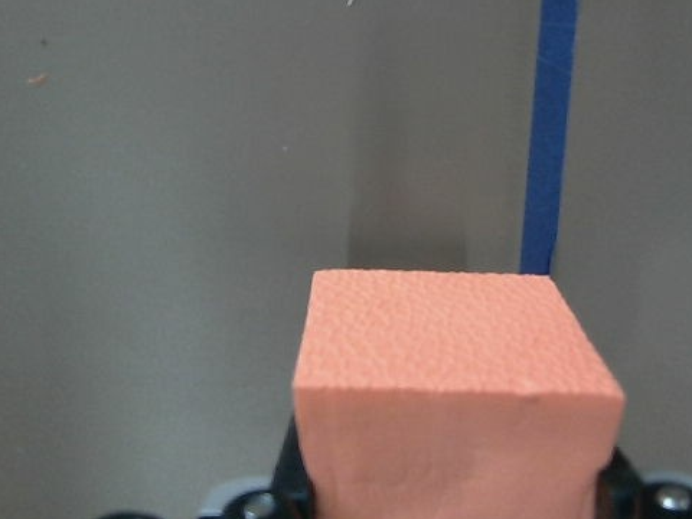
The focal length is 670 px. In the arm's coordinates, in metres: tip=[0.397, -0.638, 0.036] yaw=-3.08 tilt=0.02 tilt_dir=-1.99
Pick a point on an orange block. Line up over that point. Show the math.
Orange block: pixel (459, 401)
Going straight down, the gripper lands at: (439, 436)
Error right in the image ≈ 0.001 m
Error up in the image ≈ 0.026 m
Image right, in the arm's axes = (cos(yaw), sin(yaw)) = (cos(-3.08), sin(-3.08)) = (-0.998, -0.062)
Image up, in the arm's axes = (-sin(yaw), cos(yaw)) = (0.062, -0.998)
Move = error right × image right + error up × image up = 0.001 × (-0.998, -0.062) + 0.026 × (0.062, -0.998) = (0.001, -0.026) m
New position = tip + move = (0.397, -0.638) + (0.001, -0.026) = (0.398, -0.664) m
Length of the move = √(0.001² + (-0.026)²) = 0.026 m
Already lined up (within 0.02 m)? 0.026 ≥ 0.02, so no
